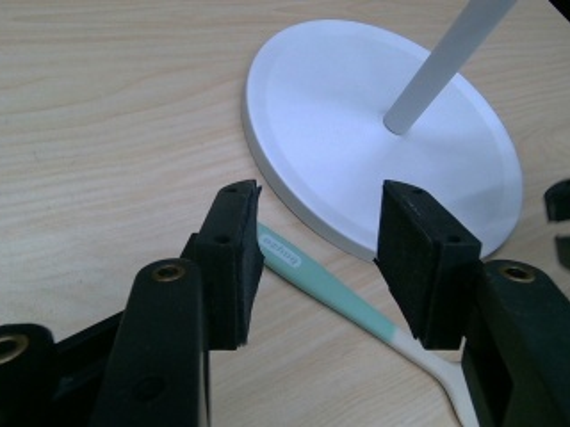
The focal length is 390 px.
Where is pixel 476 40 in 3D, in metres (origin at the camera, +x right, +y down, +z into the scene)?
(0.102, -0.092, 0.202)

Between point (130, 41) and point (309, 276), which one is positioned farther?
point (130, 41)

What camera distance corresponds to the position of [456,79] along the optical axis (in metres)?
0.316

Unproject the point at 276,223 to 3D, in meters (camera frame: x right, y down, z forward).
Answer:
(-0.004, 0.005, 0.213)

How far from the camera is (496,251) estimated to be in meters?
0.251

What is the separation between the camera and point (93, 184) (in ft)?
0.634

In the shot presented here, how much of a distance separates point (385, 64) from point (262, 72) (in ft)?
0.348

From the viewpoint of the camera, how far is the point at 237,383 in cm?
16.8

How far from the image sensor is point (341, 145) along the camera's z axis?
241 millimetres

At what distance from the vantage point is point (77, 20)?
0.790 feet

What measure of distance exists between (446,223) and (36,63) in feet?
0.770

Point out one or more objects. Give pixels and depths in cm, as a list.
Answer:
- spatula [335, 298]: 19.5 cm

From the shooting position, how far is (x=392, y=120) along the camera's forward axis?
0.841 ft

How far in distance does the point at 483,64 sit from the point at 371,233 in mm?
257

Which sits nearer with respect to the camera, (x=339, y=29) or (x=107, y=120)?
(x=107, y=120)

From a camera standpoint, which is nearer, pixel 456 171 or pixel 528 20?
pixel 456 171

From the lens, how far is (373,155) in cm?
24.5

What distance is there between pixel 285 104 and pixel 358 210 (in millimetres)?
83
